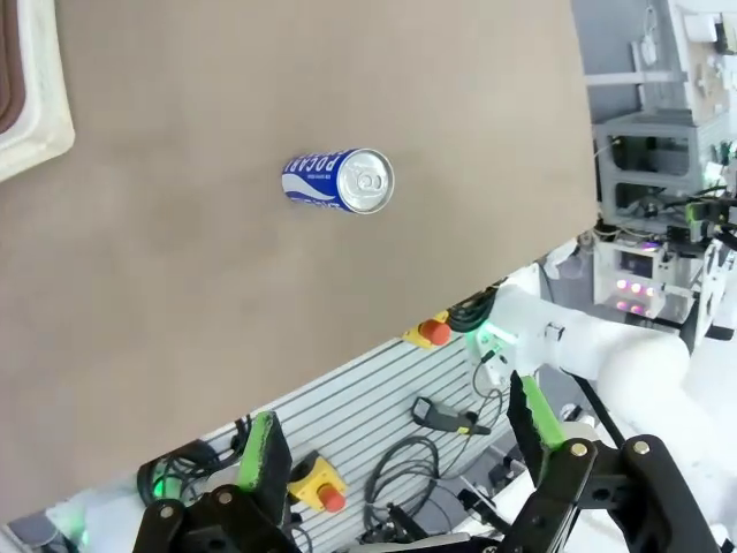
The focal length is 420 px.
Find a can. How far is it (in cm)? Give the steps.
Location: (339, 181)
Opposite edges: (337, 152), (337, 209)
Apparent size = 209 - 152 = 57 px
Real size ≈ 4.5 cm
Distance = focal length * real size / apparent size = 420 * 4.5 / 57 = 33.2 cm
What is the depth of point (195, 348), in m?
0.409
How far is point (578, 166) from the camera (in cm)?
67.3
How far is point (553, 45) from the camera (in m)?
0.575
